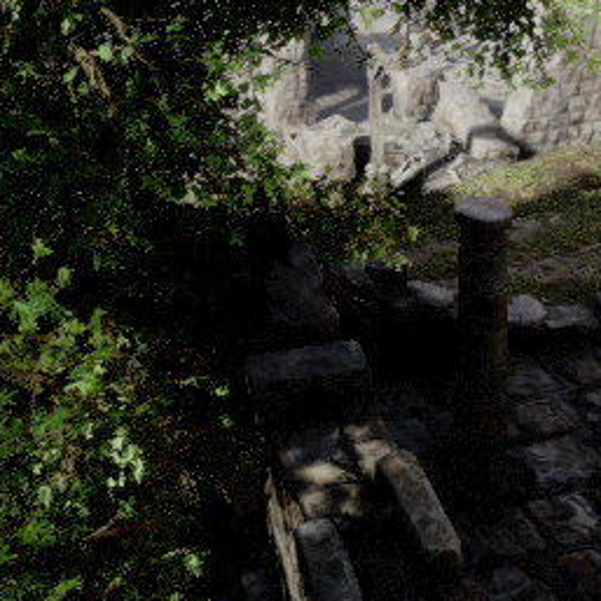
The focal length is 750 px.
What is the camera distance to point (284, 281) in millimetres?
6058

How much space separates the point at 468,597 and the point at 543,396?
8.82 m

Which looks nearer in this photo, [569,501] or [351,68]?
[569,501]

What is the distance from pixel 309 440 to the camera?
197 inches

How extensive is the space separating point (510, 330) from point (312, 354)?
8320 mm

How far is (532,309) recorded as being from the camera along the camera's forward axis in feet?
44.3

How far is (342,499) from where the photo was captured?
4613 millimetres

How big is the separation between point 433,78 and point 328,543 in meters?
26.1

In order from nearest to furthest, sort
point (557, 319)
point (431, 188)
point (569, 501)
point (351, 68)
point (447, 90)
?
point (569, 501) → point (557, 319) → point (431, 188) → point (447, 90) → point (351, 68)

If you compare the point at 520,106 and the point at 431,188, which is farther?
the point at 520,106

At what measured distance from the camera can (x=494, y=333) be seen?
9512mm

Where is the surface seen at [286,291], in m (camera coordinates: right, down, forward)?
(-0.15, -0.12, 6.03)

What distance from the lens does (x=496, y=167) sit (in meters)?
23.3

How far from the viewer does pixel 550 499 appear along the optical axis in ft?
35.7

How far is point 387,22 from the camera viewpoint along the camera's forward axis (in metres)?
37.0

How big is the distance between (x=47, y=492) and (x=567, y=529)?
747cm

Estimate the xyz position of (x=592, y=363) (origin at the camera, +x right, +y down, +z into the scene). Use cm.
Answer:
(433, 76, 1313)

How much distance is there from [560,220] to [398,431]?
11.5 m

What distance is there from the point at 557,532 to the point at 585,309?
15.3ft

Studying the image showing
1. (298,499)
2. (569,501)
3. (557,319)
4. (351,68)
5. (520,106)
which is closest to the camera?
(298,499)

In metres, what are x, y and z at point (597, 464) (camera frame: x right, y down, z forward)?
(3.69, 1.92, 11.37)

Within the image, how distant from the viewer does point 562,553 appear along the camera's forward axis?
33.5 ft

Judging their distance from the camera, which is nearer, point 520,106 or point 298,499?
point 298,499
